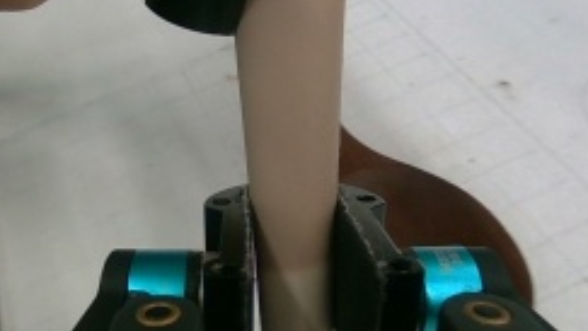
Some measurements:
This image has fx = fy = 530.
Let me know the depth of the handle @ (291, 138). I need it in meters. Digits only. 0.086
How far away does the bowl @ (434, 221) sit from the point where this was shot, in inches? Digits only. 8.4
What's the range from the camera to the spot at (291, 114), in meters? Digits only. 0.086
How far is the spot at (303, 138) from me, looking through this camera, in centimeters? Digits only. 8.7
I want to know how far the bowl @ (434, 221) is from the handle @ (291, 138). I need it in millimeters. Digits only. 140
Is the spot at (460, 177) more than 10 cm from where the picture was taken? Yep.
